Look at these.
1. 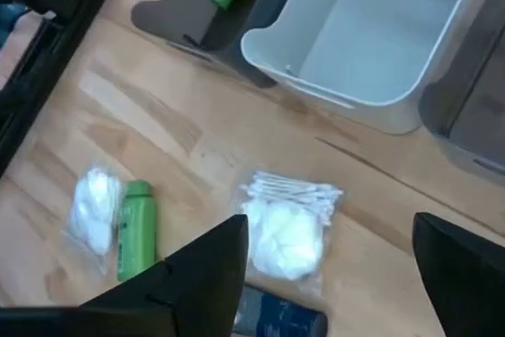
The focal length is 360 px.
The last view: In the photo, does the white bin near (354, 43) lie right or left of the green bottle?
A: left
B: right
B
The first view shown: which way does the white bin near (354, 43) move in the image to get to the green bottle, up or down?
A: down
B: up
A
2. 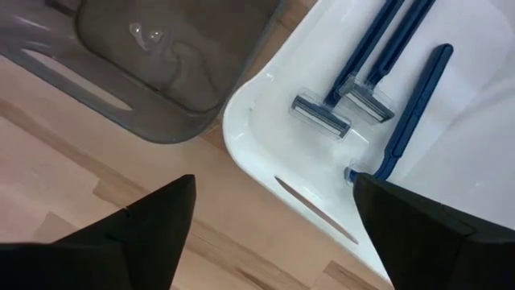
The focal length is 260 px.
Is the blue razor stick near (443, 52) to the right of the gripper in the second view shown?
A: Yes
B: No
A
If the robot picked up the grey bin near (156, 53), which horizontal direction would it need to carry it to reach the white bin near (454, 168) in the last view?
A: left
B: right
B
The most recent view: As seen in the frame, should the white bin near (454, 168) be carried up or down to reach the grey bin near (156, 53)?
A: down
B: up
B
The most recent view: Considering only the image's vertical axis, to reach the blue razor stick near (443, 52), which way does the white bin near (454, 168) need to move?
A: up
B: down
A
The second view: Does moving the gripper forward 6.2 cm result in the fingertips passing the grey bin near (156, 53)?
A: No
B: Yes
A
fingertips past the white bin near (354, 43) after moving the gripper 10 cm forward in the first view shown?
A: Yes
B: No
B
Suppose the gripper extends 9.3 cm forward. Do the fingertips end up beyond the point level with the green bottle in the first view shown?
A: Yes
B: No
B
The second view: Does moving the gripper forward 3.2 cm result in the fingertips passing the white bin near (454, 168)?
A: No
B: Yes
A
